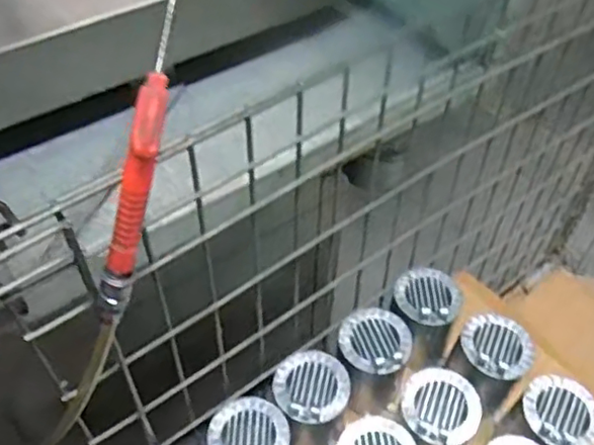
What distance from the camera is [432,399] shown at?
69.8 cm

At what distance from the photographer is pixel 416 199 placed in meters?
0.72

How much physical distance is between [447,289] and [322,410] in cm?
23.4

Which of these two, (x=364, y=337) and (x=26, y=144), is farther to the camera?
(x=364, y=337)

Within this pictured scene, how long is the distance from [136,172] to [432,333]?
551mm

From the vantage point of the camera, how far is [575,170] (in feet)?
3.36

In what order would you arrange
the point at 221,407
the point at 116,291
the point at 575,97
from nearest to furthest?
1. the point at 116,291
2. the point at 221,407
3. the point at 575,97

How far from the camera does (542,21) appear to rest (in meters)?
0.65

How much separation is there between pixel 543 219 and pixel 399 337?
0.48 metres

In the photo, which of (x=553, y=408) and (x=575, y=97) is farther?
(x=575, y=97)

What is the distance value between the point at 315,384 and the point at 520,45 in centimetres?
43.4

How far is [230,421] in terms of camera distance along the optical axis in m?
0.68

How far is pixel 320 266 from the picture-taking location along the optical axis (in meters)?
0.68

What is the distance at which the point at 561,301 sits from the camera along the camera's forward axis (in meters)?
1.26

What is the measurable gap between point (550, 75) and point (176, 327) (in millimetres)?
524

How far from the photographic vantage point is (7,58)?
1.814 feet

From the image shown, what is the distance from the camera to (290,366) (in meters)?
0.73

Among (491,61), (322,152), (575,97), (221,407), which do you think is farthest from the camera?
(575,97)

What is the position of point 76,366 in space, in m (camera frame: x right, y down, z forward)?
(-0.179, 0.117, 0.501)

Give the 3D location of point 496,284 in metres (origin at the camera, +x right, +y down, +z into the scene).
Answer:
(0.367, 0.115, 1.138)

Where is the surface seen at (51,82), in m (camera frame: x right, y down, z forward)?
(-0.237, -0.135, 0.597)

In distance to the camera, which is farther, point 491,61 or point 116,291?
point 491,61

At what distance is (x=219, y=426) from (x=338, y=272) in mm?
215
